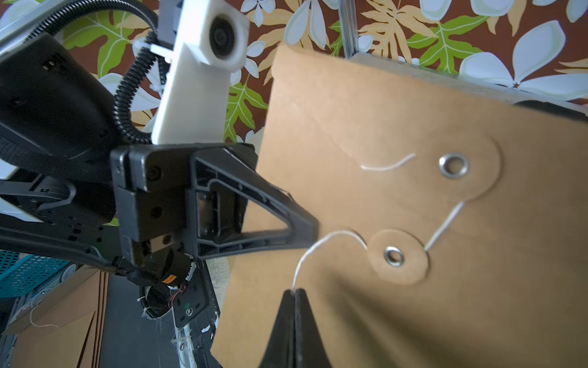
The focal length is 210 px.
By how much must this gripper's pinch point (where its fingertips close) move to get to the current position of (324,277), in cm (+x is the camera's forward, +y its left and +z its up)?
(1.6, -1.7, 0.4)

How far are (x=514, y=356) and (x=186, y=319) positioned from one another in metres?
0.474

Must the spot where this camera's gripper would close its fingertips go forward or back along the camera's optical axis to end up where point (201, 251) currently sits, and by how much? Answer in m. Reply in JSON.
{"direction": "forward", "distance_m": 0.038}

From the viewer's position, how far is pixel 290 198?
0.378 feet

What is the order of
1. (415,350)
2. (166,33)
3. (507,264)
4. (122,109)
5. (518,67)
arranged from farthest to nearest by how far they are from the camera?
(518,67), (122,109), (166,33), (415,350), (507,264)

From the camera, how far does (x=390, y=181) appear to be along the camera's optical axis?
8.5 centimetres

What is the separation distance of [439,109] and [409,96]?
11 mm

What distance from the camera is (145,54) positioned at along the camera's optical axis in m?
0.141

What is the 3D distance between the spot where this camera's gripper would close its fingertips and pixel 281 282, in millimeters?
36

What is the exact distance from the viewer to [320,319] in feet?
0.388

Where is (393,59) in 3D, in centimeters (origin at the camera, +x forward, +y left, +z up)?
(64.9, -31.8, 36.3)

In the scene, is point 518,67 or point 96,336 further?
point 96,336

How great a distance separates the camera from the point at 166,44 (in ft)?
0.417

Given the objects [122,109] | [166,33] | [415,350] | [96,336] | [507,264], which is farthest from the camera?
[96,336]

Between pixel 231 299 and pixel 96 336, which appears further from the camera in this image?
pixel 96 336

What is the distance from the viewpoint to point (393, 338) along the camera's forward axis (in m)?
0.099

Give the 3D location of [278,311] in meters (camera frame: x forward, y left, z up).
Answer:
(0.079, 0.005, -0.046)

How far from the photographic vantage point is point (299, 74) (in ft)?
0.313

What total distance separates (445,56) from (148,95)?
755 mm

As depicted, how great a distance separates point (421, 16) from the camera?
1.691 ft

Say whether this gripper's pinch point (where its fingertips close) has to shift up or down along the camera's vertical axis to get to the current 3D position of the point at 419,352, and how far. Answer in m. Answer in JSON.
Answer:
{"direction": "down", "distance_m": 0.021}

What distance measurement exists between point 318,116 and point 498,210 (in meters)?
0.072

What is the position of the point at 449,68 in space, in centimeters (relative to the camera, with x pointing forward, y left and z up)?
(53.4, -40.5, 27.6)

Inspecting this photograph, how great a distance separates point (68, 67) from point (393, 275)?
0.218 m

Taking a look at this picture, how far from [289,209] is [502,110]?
88 millimetres

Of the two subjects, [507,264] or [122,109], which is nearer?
[507,264]

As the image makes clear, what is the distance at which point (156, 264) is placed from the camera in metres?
0.365
